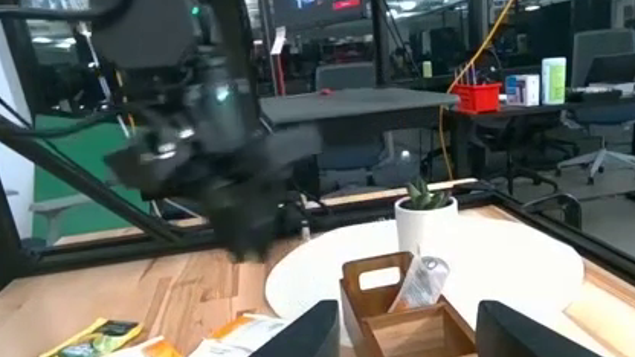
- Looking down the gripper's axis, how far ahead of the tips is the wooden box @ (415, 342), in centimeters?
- 25.6 centimeters
